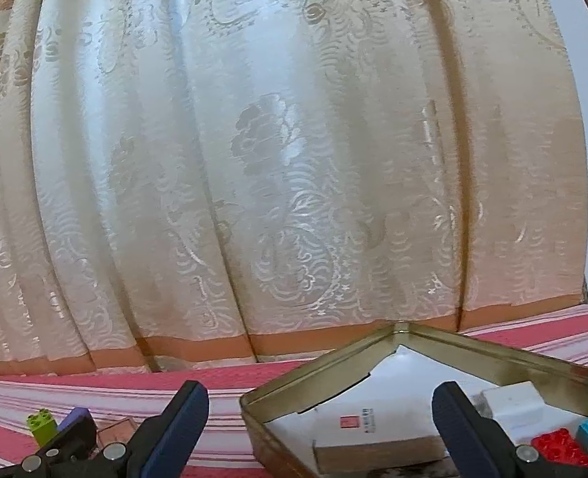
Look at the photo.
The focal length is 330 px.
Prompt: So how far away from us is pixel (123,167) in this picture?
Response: Somewhere near 36.2 centimeters.

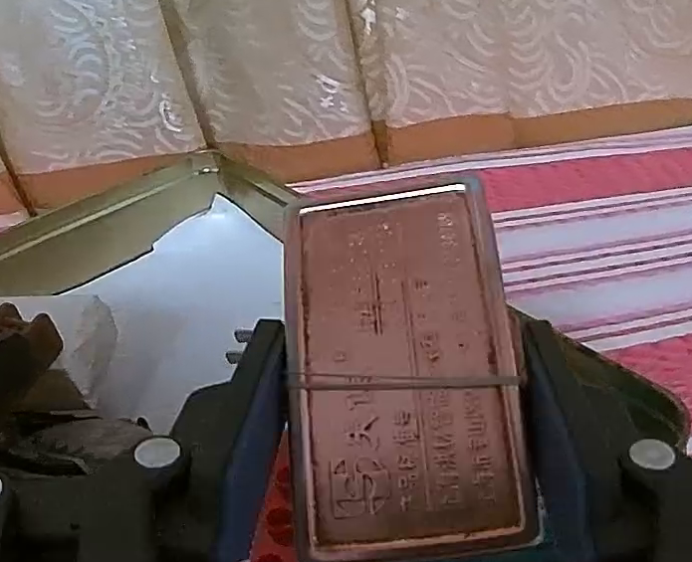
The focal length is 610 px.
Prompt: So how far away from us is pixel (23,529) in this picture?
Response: Somewhere near 7.3 centimeters.

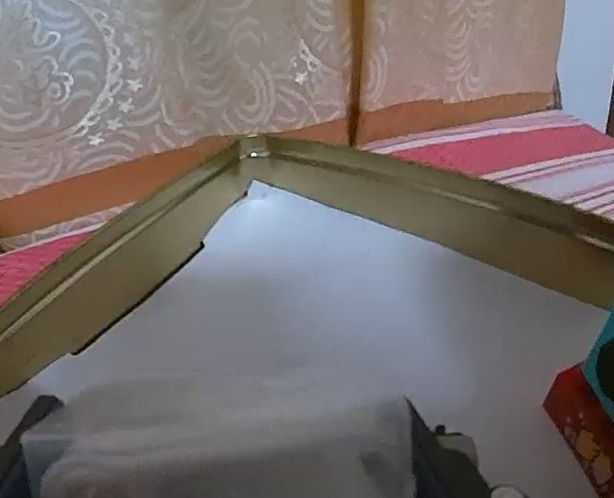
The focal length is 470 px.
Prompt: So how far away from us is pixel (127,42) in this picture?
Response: Somewhere near 22.9 centimeters.

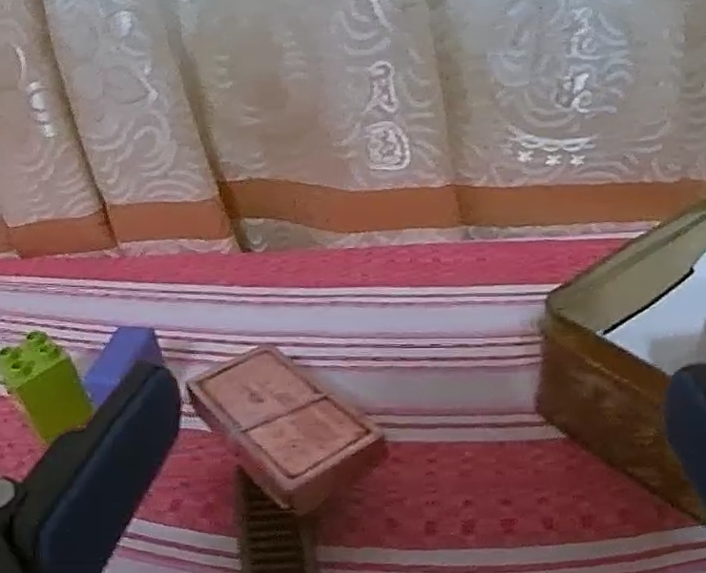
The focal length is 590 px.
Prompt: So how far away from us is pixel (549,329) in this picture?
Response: Somewhere near 21.6 centimeters.

